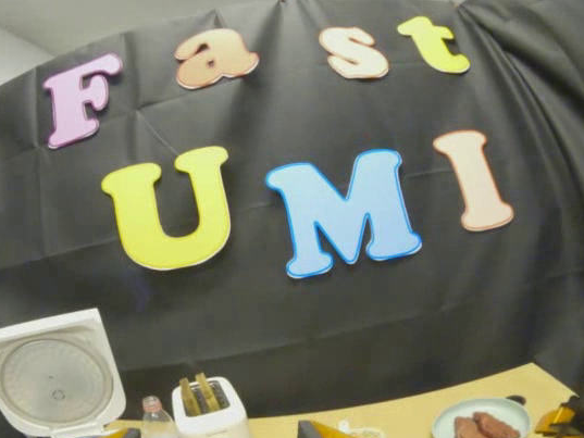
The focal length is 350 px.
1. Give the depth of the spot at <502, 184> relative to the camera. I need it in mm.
about 901 mm
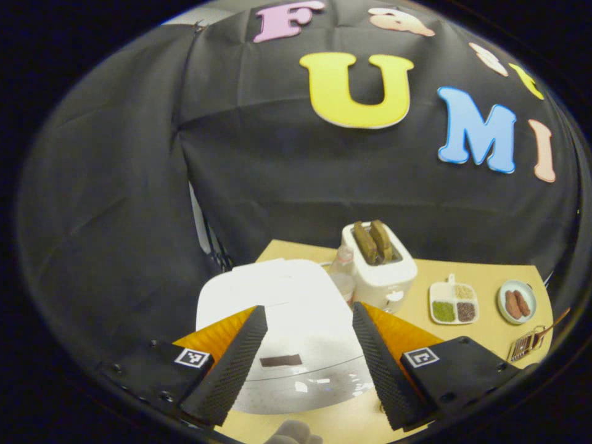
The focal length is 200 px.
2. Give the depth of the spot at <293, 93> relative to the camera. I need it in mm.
about 499 mm
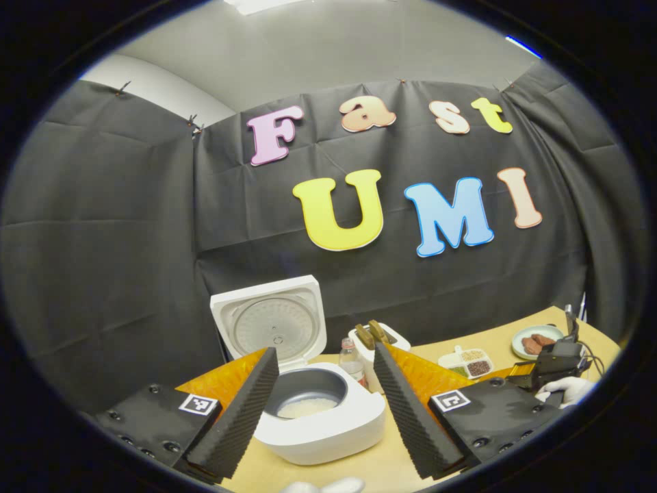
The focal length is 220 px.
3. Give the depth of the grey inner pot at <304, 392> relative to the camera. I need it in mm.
about 517 mm
